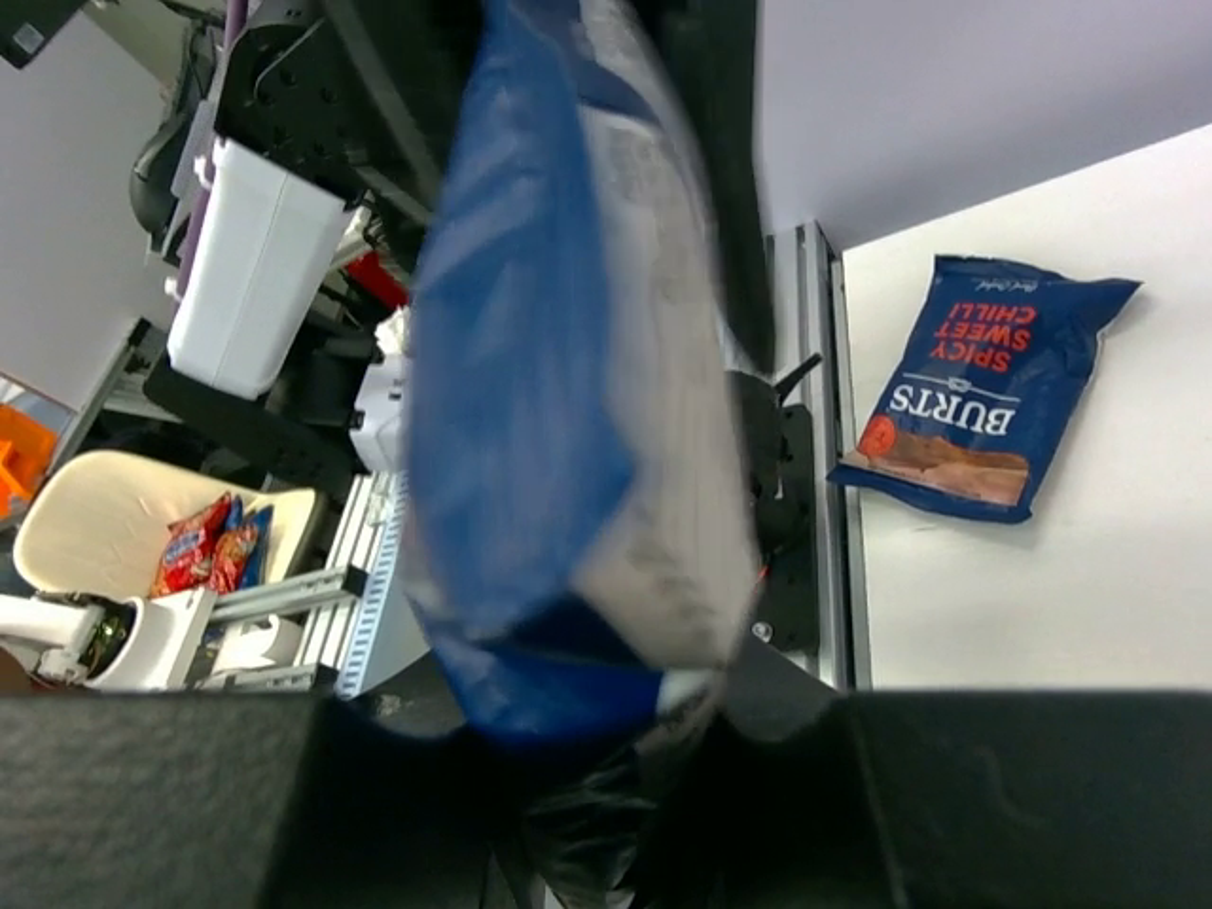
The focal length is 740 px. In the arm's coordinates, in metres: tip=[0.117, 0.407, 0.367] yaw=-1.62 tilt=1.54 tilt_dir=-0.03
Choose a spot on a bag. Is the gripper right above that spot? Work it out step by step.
Bag: pixel (966, 427)
Where the gripper would land: (961, 851)
Offset right in the image ≈ 0.074 m
Offset up in the image ≈ 0.241 m
Image right, in the arm's axes = (cos(yaw), sin(yaw)) = (cos(-1.62), sin(-1.62)) = (-0.049, -0.999)
Image up, in the arm's axes = (-sin(yaw), cos(yaw)) = (0.999, -0.049)
Move = offset right × image right + offset up × image up = 0.074 × (-0.049, -0.999) + 0.241 × (0.999, -0.049) = (0.237, -0.086) m
New position = tip + move = (0.117, 0.407) + (0.237, -0.086) = (0.354, 0.321) m
Distance to move = √(0.237² + (-0.086)²) = 0.252 m
Lined up (within 0.02 m)? 0.252 ≥ 0.02, so no
